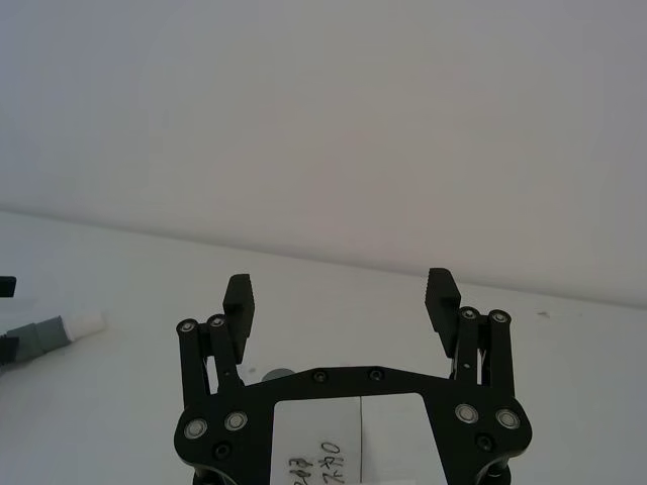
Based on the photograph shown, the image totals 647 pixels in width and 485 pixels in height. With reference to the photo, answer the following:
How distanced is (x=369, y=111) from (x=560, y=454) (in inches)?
14.72

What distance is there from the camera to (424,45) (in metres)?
0.411

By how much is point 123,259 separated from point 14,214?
0.796ft

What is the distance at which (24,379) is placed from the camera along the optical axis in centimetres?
35.6

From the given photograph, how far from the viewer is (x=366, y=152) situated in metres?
0.477

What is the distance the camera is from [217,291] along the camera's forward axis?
0.473 metres

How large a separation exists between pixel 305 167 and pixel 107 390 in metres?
0.321

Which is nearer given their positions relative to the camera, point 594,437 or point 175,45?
point 594,437

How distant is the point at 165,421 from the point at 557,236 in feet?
1.544

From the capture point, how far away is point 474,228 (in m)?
0.498

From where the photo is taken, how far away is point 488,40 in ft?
1.306

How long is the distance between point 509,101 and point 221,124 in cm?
33.4

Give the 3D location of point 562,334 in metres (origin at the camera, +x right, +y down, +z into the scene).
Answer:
(0.258, 0.101, 0.428)

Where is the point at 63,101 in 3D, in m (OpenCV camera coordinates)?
(-0.354, -0.191, 0.531)

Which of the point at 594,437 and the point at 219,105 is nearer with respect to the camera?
the point at 594,437

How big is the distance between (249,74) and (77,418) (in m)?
0.385

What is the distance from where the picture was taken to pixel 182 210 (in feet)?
1.887

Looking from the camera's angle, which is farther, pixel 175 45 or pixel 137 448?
pixel 175 45

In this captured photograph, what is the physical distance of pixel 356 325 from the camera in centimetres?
43.3

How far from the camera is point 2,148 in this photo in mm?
588

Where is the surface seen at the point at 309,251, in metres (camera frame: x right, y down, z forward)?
(-0.022, 0.012, 0.565)
